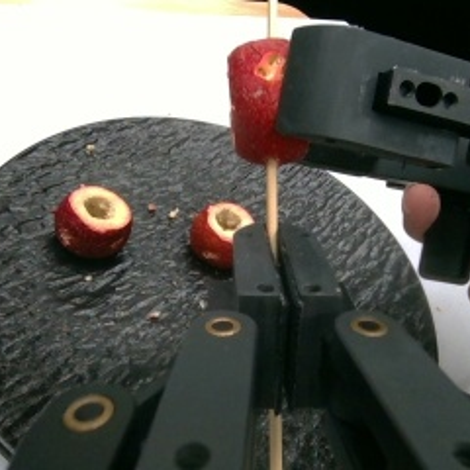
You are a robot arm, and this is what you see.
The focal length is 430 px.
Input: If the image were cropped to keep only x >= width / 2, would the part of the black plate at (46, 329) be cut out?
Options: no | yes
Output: yes
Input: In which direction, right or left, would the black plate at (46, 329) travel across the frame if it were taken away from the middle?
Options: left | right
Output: left
